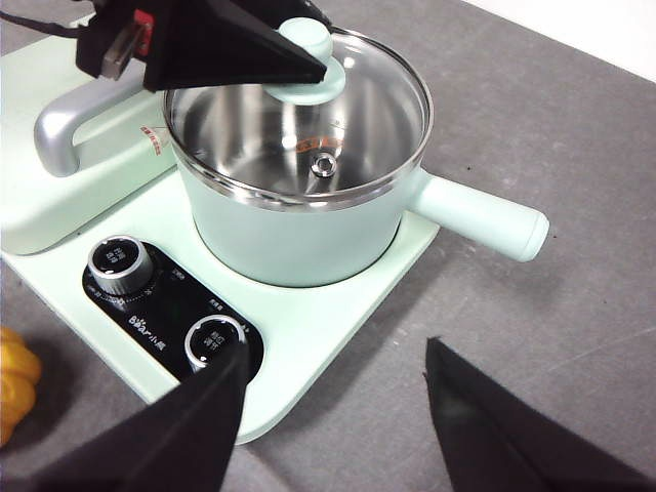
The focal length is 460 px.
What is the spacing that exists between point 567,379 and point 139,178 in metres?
0.34

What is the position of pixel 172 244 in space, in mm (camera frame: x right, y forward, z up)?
(-111, 315, 0)

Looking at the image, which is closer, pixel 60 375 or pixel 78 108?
pixel 78 108

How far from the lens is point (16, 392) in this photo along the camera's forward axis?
270mm

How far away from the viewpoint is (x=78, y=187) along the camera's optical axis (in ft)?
0.97

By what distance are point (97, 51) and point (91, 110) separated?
73mm

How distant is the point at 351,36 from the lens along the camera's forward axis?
28.7cm

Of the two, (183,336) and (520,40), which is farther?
(520,40)

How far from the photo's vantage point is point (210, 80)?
0.759ft

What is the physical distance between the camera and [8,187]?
28.8 cm

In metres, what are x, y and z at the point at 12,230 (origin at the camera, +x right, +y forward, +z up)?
(-0.196, 0.281, 0.009)

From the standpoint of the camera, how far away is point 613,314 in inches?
14.77

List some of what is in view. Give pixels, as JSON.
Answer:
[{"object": "pot", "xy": [296, 154]}]

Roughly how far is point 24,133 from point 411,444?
33.4cm

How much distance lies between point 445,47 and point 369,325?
406 millimetres

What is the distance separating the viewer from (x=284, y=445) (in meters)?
0.30

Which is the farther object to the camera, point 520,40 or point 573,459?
point 520,40

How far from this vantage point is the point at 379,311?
36.1 cm
